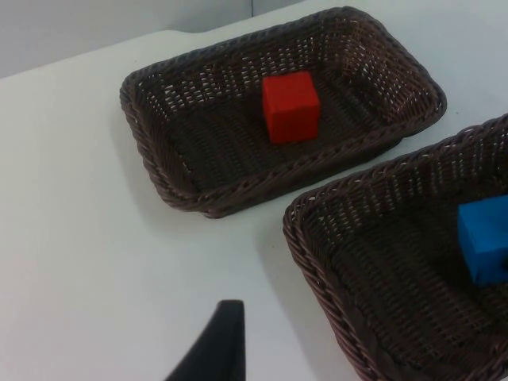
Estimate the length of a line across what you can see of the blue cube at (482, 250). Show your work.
Actual size ≈ 7.3 cm
Opposite edges: (482, 200), (482, 286)
Apparent size = 286 - 200 = 86 px
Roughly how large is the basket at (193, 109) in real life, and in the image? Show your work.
Actual size ≈ 29.3 cm
Opposite edges: (143, 156), (412, 58)
Apparent size = sqrt((412 - 143)^2 + (156 - 58)^2) = 286 px
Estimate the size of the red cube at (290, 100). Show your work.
Actual size ≈ 6.8 cm
Opposite edges: (286, 74), (297, 140)
Apparent size = sqrt((297 - 286)^2 + (140 - 74)^2) = 67 px
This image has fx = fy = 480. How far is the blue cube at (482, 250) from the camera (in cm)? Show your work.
Depth = focal length * actual size / apparent size = 480 * 7.3 / 86 = 40.7 cm
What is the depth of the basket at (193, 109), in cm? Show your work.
Depth = focal length * actual size / apparent size = 480 * 29.3 / 286 = 49.2 cm
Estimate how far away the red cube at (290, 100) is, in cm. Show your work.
Depth = focal length * actual size / apparent size = 480 * 6.8 / 67 = 48.7 cm
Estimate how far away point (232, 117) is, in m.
0.541
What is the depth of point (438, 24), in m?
0.643
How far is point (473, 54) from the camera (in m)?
0.608
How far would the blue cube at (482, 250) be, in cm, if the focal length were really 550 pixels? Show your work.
Depth = focal length * actual size / apparent size = 550 * 7.3 / 86 = 46.7 cm
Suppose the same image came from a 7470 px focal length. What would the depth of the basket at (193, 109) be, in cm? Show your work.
Depth = focal length * actual size / apparent size = 7470 * 29.3 / 286 = 765.3 cm
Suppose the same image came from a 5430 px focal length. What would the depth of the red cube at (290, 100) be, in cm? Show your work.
Depth = focal length * actual size / apparent size = 5430 * 6.8 / 67 = 551.1 cm
